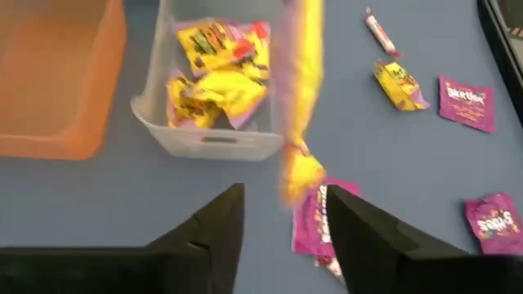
Input: If you were aiming the camera, would you swing it right or left to put the magenta packet located at (467, 101) dead centre?
Output: Right.
Input: Would the yellow packet located at (398, 82) be in the half of this photo touching the neighbouring image if the neighbour went on the left?
Output: No.
Input: Looking at a transparency of this image from its reverse side, is the magenta packet located at (467, 101) to the left or right?
Output: Left.
